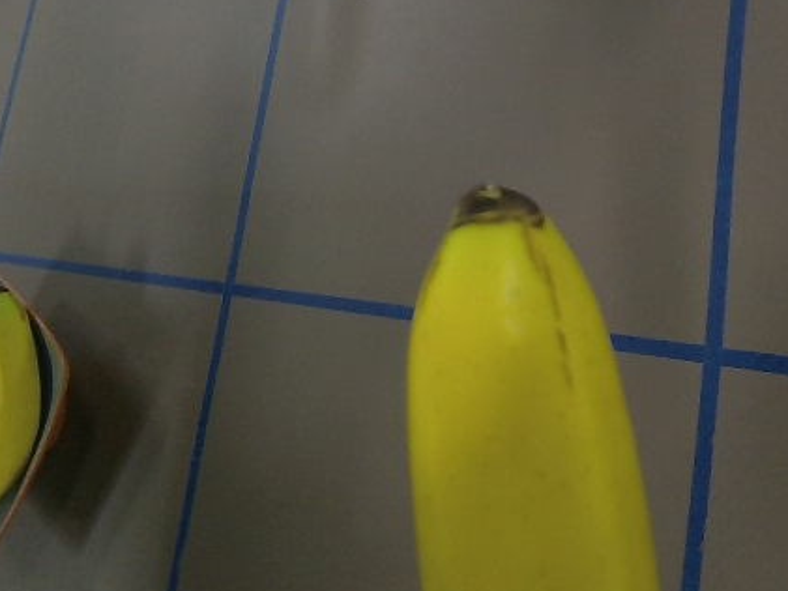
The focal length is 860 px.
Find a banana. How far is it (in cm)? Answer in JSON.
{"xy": [536, 545], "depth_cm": 13.3}
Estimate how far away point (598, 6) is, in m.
0.576
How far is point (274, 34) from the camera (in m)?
0.742
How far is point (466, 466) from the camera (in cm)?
13.8
